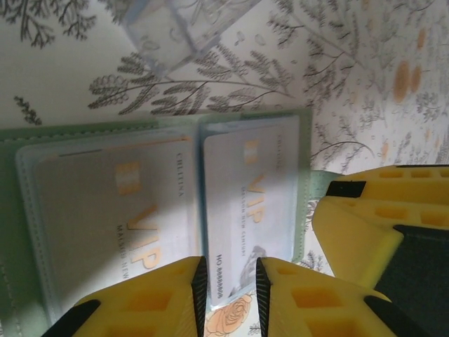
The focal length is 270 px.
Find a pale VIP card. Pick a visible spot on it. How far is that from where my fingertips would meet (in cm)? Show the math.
Where the fingertips would meet: pixel (232, 269), depth: about 9.4 cm
Pale VIP card: pixel (119, 206), depth: about 9.6 cm
Forward = object depth - fingertip depth = 9.6 - 9.4 = 0.2 cm
Right of the fingertips: about -4.0 cm
Down from the fingertips: about -2.1 cm
Total distance = sqrt(forward^2 + right^2 + down^2) = sqrt(0.2^2 + (-4.0)^2 + (-2.1)^2) = 4.5 cm
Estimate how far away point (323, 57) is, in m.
0.17
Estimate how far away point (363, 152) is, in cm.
23.7
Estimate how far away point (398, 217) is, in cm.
9.6
